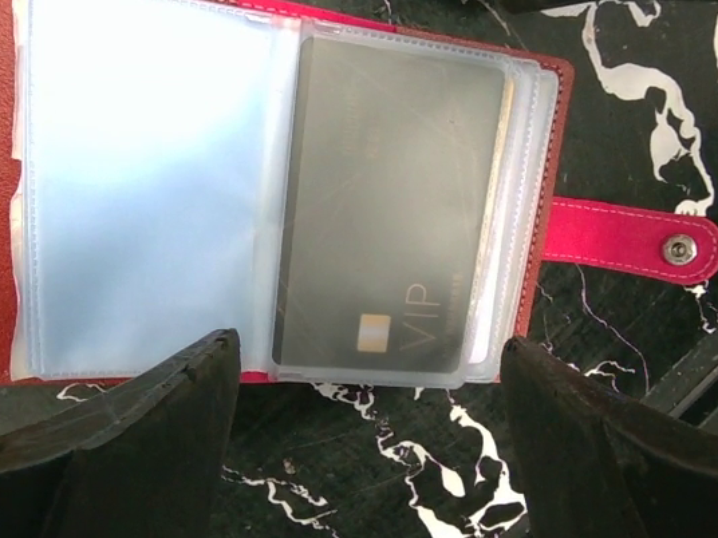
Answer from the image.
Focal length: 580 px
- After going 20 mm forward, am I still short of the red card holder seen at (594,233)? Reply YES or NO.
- YES.
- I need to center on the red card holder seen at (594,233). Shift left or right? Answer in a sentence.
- Relative to the end effector, the red card holder seen at (594,233) falls on the right.
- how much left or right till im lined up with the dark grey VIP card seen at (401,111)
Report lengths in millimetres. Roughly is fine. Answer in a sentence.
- Seen from the wrist camera, the dark grey VIP card seen at (401,111) is offset from the fingertips by 9 mm right.
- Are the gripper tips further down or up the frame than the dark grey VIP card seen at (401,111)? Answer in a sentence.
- The gripper tips are further down in the frame.
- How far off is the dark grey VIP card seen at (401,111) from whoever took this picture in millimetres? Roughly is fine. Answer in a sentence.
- From the viewpoint of this photo, the dark grey VIP card seen at (401,111) is 149 mm away.
